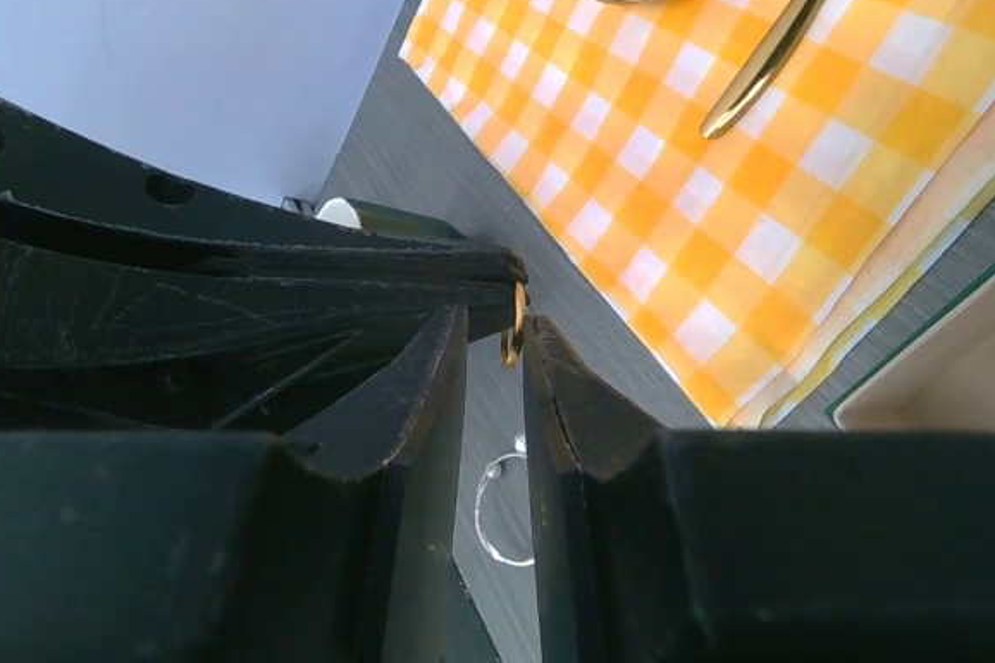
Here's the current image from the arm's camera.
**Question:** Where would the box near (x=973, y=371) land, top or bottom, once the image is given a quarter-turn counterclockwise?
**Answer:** top

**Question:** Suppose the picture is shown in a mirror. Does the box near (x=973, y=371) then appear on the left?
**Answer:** yes

